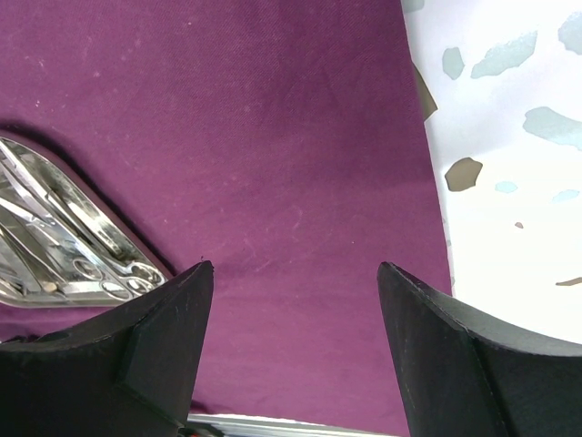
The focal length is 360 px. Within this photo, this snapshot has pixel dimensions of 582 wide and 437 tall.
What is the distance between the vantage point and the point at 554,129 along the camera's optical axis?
0.135 m

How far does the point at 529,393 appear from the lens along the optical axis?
55 mm

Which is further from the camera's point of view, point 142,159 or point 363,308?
point 363,308

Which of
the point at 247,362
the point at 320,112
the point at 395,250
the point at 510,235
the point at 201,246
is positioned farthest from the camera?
the point at 247,362

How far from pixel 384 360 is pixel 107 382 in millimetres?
275

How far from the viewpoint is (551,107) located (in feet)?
0.425

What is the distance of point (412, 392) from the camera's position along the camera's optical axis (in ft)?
0.341

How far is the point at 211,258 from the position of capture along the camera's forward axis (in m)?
0.243

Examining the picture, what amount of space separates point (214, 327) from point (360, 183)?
8.55 inches

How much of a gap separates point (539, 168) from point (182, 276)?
14.8cm

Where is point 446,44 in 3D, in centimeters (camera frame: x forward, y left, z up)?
(12.2, -5.1, 6.2)

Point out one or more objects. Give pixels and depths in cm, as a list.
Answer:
- tray [55,274]: 29.6 cm

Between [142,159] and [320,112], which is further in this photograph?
[142,159]

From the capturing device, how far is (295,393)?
41.0 centimetres

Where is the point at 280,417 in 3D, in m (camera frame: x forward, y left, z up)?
(0.494, 0.025, -0.268)

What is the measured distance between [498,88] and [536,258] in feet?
0.329

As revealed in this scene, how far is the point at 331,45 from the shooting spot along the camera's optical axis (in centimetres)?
12.9

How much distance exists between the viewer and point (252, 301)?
0.275 metres
